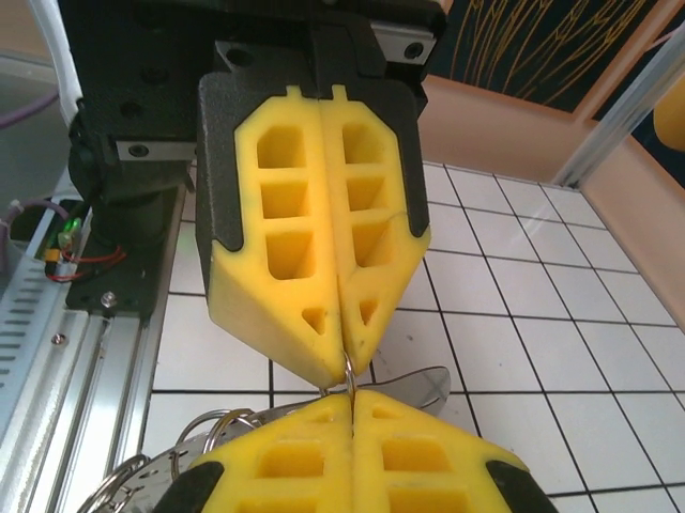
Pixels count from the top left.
Operator: Of the two, pixel (543, 409) and pixel (562, 143), which is closest to the camera? Tell me briefly.
Robot: The closer one is pixel (543, 409).
Operator: What's the distance to pixel (608, 100) from the camera position? Tell me briefly.
Robot: The depth is 75.0 centimeters.
Operator: Estimate the real-world distance between pixel (257, 439) and pixel (543, 409). Tell me briefly.
Robot: Just about 45.8 centimeters.
Operator: what is distance of pixel (193, 126) to the camera
Tell me briefly.
Robot: About 12.4 centimeters.
Operator: How far from pixel (608, 100) is pixel (562, 143)? Tell me briefly.
Robot: Close to 10.0 centimeters.
Operator: How far off is pixel (257, 439) from whoever took this picture? Tell me briefly.
Robot: It's about 7.0 centimeters away.
